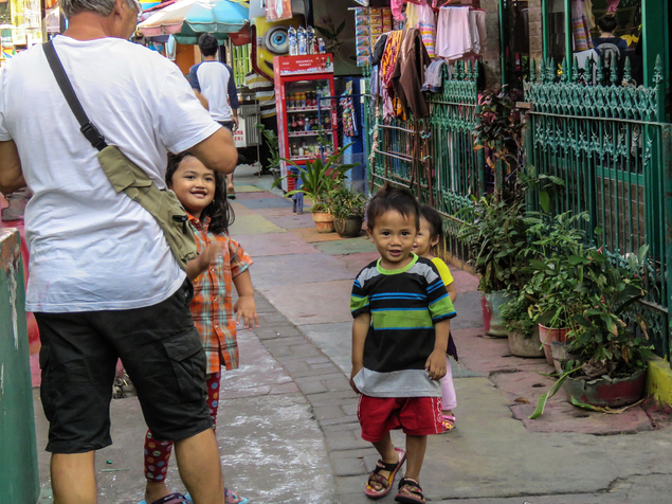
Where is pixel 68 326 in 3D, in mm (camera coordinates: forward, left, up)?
(2748, 799, -223)

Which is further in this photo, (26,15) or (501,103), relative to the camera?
(26,15)

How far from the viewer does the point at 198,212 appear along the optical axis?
357cm

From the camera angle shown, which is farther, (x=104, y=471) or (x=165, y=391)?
(x=104, y=471)

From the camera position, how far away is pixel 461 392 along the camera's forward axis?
504 centimetres

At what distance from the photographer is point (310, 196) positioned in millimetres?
10900

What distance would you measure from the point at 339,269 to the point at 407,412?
16.1 feet

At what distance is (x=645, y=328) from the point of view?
15.2 ft

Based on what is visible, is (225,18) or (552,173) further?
(225,18)

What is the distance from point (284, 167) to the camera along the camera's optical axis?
13.5 metres

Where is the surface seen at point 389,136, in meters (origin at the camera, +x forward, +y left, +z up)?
(10.20, -0.61, 1.30)

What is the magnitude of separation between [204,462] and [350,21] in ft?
40.1

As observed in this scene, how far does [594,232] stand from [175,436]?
3047 millimetres

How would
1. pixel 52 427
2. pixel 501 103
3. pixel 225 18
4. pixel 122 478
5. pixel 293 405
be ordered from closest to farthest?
1. pixel 52 427
2. pixel 122 478
3. pixel 293 405
4. pixel 501 103
5. pixel 225 18

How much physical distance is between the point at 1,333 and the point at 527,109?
4.36 m

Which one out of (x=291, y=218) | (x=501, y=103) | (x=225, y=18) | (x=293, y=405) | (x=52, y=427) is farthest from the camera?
(x=225, y=18)

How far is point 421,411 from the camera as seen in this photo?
3.60m

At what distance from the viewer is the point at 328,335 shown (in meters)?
6.27

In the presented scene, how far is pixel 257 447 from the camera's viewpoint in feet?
14.2

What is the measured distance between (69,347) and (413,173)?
21.5ft

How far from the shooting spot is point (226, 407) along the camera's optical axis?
4.93 m

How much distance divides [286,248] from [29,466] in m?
6.40

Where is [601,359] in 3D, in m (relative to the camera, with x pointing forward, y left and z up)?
(4.56, -1.33, -0.54)
